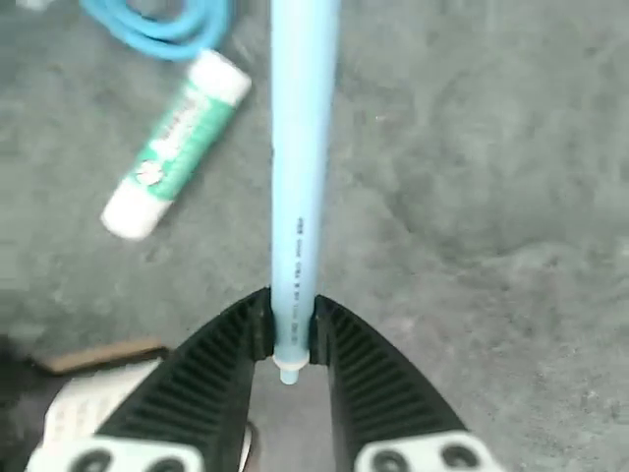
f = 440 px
Operator: I want to know how far the surface at (97, 61) is from the surface at (170, 238). No need to be exact.
Robot: 78 mm
Operator: Depth of the surface at (562, 161) from the viewer? No need to be exact.
Robot: 196 mm
Operator: Checking: how far is the surface at (596, 69) from my camera right now? No need to be exact.
Robot: 182 mm
Operator: Does the surface at (286, 198) lie farther from the camera than the surface at (605, 201)? Reply YES or NO.
Robot: NO
Operator: please estimate depth for the surface at (193, 179)
No need to be exact.
Robot: 194 mm
Operator: From the camera, how far is the surface at (170, 238)? No need to be exact.
Robot: 203 mm
